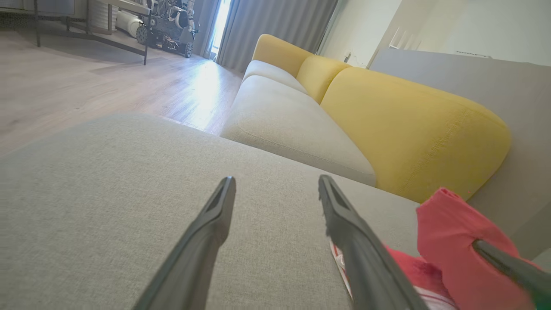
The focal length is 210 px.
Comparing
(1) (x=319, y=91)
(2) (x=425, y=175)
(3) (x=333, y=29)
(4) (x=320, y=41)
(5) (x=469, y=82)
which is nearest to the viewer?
(2) (x=425, y=175)

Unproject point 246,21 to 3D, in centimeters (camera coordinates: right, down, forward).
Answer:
(-44.9, -219.6, 317.7)

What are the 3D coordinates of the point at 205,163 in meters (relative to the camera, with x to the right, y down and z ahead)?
(-0.112, -0.001, 0.338)

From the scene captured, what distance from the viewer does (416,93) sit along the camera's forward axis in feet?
2.60

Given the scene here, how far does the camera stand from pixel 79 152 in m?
0.27

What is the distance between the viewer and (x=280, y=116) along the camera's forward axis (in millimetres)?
791

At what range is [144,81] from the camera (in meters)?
1.56

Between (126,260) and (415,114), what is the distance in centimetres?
87.9

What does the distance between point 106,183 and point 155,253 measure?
114mm

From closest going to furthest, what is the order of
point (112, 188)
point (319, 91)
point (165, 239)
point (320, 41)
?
1. point (165, 239)
2. point (112, 188)
3. point (319, 91)
4. point (320, 41)

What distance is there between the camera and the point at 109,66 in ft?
5.08

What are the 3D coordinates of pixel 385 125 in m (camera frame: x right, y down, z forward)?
(0.456, -0.163, 0.861)

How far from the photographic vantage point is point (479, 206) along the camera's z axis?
0.72 m

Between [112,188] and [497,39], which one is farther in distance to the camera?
[497,39]

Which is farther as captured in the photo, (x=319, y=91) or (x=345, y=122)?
(x=319, y=91)

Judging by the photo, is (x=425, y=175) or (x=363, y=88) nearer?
(x=425, y=175)

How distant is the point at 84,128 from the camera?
1.068 feet

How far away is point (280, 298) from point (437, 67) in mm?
1397

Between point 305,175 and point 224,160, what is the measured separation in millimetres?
166

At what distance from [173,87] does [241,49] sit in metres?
2.11

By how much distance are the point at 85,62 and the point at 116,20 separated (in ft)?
5.50

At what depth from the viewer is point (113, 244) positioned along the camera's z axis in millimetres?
187

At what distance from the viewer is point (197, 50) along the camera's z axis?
3.29m
